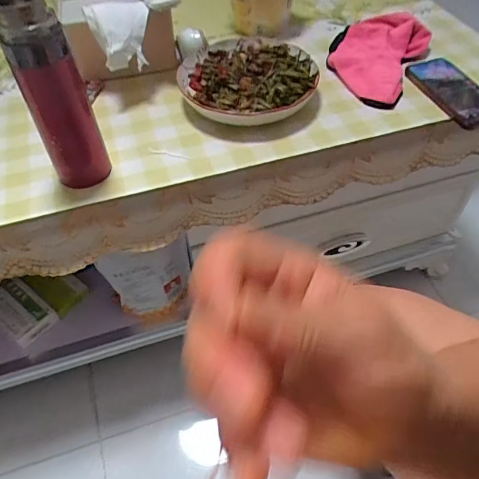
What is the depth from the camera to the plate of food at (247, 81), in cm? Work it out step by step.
Opposite edges: (176, 81), (319, 81)
Physical size across the line of sight ~ 22.4 cm
Size in the image = 319 - 176 = 143 px
Focal length ~ 430 px
Depth = focal length * physical size / size in the image = 430 * 22.4 / 143 = 67.4 cm
